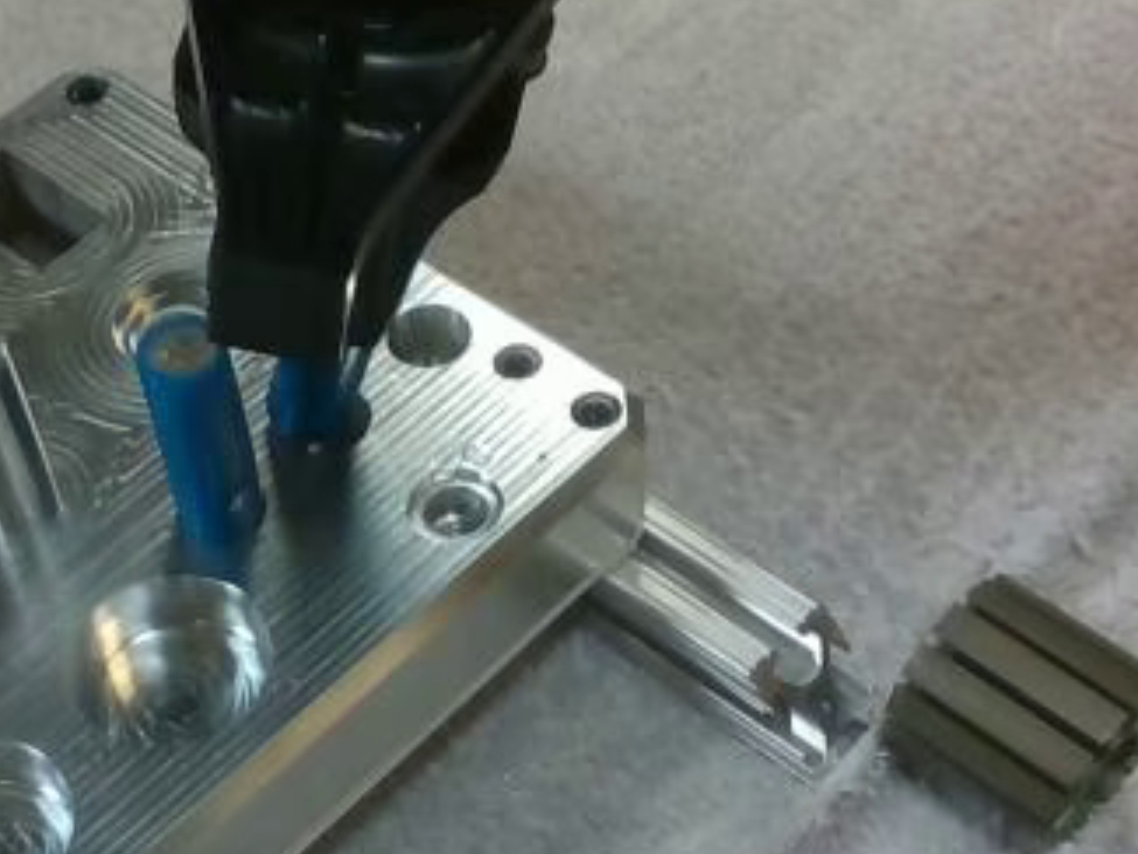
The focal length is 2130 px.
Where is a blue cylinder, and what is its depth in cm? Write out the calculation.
Pixel: (183, 365)
Edges: (168, 310), (234, 546)
Size in pixels = sqrt((234 - 168)**2 + (546 - 310)**2) = 245 px
Physical size ~ 4.8 cm
Depth = focal length * physical size / size in pixels = 2130 * 4.8 / 245 = 41.7 cm
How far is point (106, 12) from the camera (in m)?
0.59
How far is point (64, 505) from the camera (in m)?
0.43
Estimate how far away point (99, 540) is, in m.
0.42
